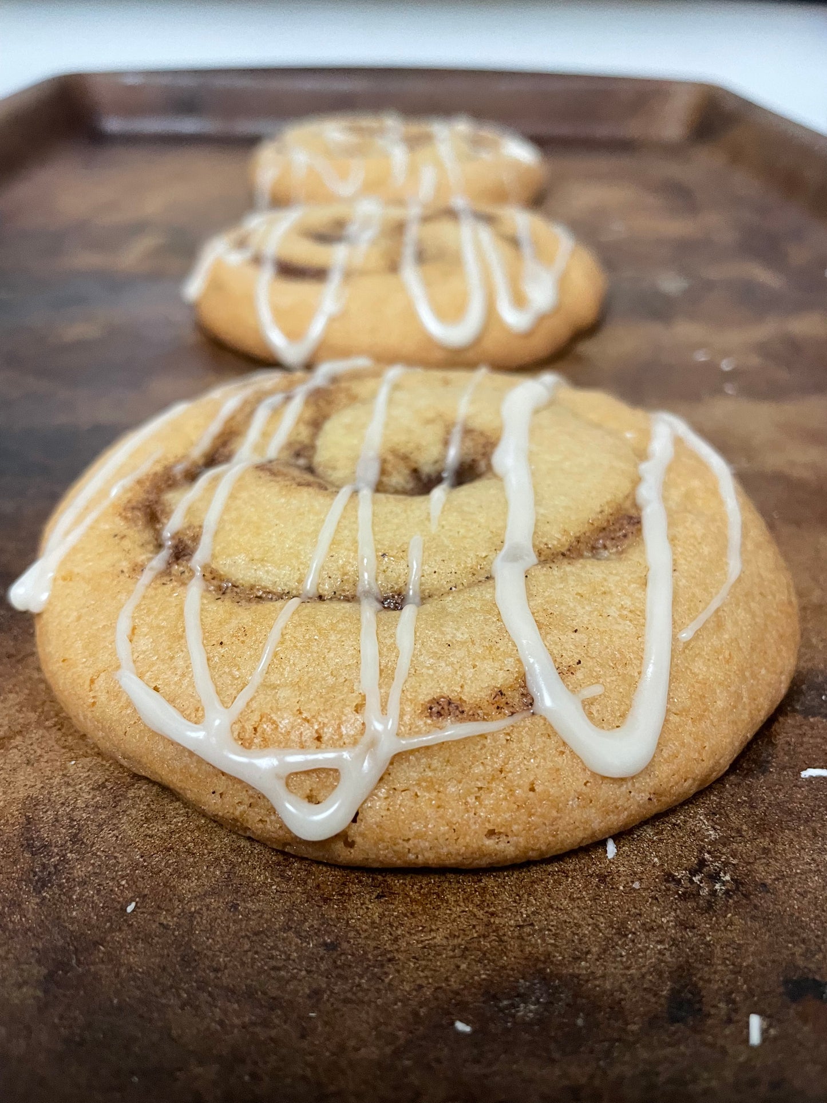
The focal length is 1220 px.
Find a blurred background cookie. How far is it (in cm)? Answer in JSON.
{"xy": [397, 285], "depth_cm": 21.3}
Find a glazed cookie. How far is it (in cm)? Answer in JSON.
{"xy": [412, 610], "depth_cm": 13.8}
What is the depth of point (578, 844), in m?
0.134
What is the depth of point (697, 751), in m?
0.136
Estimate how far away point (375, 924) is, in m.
0.131
